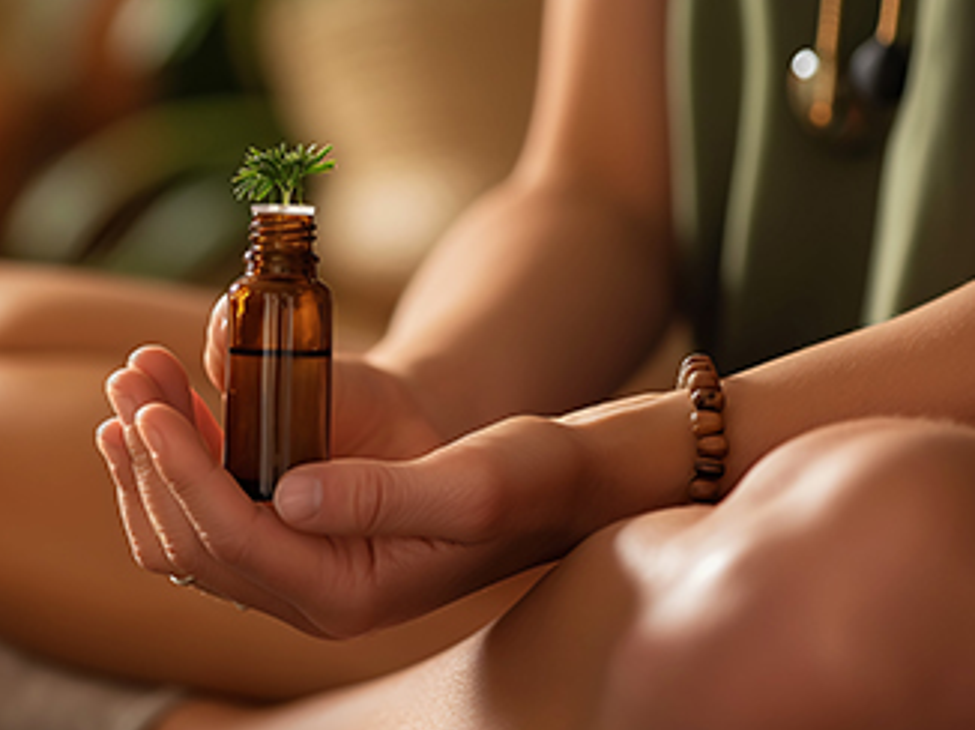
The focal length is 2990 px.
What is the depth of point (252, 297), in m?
0.911
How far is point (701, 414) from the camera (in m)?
0.952
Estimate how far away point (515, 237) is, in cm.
115.6
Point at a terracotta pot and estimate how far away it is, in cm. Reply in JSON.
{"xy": [402, 97], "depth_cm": 167.1}
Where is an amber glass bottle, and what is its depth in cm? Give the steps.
Location: (276, 351)
Edge pixels: (267, 498), (285, 204)
Size in the image = sqrt((285 - 267)^2 + (498 - 204)^2) = 295 px
Actual size: about 8.9 cm
Depth = focal length * actual size / size in the image = 2990 * 8.9 / 295 = 90.2 cm
